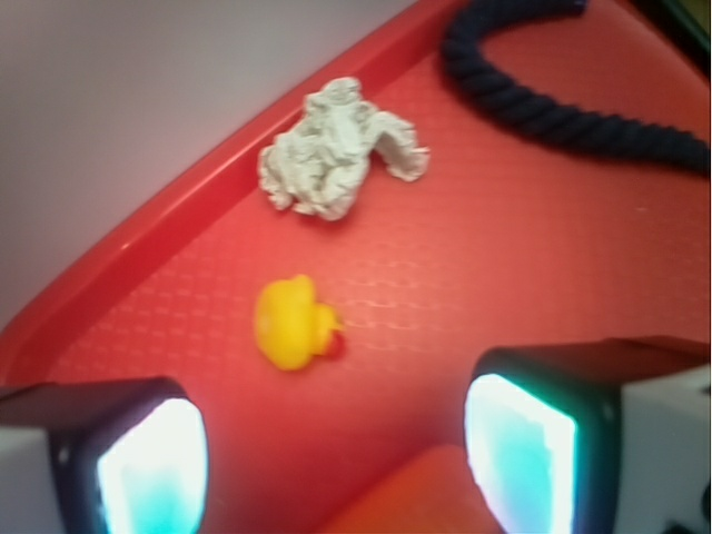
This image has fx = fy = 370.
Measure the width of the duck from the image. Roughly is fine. 0.03 m
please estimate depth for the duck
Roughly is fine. 0.12 m
